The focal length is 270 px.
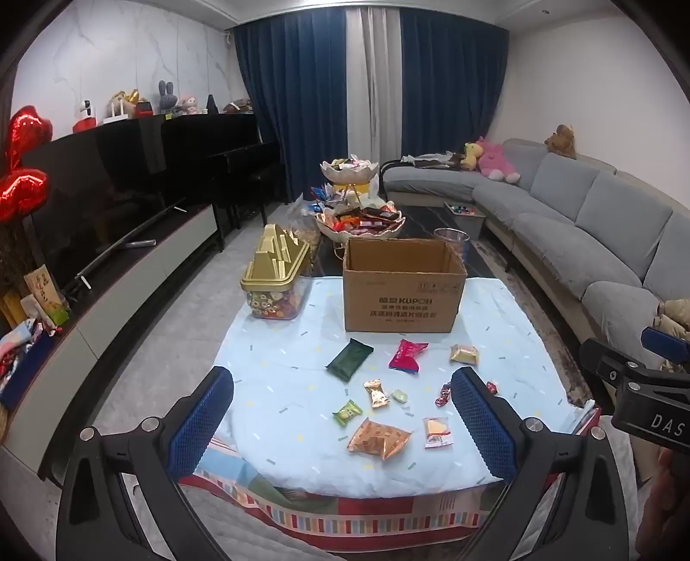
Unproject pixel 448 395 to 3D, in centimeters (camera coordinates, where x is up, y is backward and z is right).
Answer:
(-17.4, -40.3, 18.2)

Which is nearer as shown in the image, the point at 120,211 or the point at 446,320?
the point at 446,320

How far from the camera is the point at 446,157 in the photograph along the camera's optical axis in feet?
6.996

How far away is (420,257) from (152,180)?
1.739 meters

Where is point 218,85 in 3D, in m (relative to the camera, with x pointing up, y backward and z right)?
(2.203, -1.935, -1.302)

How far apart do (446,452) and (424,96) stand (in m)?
3.010

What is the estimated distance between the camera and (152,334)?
1.139 m

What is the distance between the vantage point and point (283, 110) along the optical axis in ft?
7.442

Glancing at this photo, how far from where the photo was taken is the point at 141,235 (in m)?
1.258

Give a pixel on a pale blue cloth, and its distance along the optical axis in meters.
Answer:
(276, 389), 0.441 meters

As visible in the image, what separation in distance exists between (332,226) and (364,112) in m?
2.189

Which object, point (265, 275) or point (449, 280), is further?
point (265, 275)

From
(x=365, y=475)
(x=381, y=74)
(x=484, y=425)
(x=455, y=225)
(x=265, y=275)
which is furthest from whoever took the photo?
(x=381, y=74)

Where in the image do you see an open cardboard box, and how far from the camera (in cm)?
[403,285], 47.2 cm

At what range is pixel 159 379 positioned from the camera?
0.913 metres

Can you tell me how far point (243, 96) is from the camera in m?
2.231

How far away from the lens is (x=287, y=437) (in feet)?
1.193

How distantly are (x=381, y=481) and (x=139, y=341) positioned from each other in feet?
4.475

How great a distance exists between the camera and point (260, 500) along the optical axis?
0.287m
